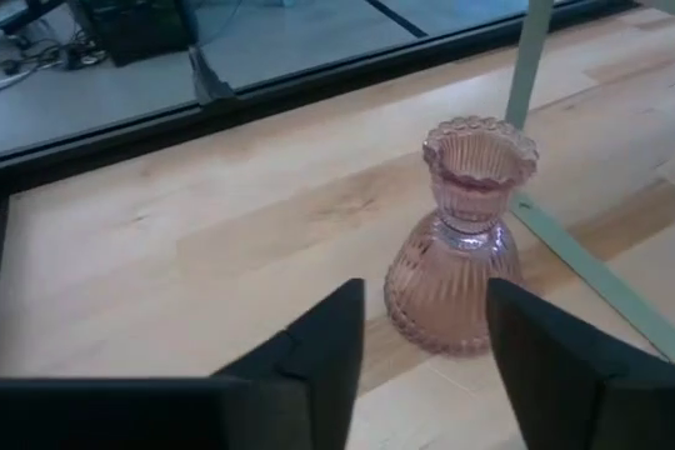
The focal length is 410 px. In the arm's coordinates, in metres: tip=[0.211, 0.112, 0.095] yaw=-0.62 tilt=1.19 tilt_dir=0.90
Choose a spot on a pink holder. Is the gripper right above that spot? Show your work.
Pink holder: at (460, 244)
Where the gripper would land: (389, 430)
Error right in the picture ≈ 0.023 m
Error up in the picture ≈ 0.054 m
Picture right, in the arm's axes = (cos(yaw), sin(yaw)) = (cos(-0.62), sin(-0.62)) = (0.814, -0.581)
Picture up, in the arm's axes = (-sin(yaw), cos(yaw)) = (0.581, 0.814)
Move = error right × picture right + error up × picture up = 0.023 × (0.814, -0.581) + 0.054 × (0.581, 0.814) = (0.050, 0.031) m
Goal = tip + move = (0.211, 0.112) + (0.050, 0.031) = (0.261, 0.143) m
Length of the move = √(0.050² + 0.031²) = 0.059 m
Lined up (within 0.02 m)? 0.059 ≥ 0.02, so no
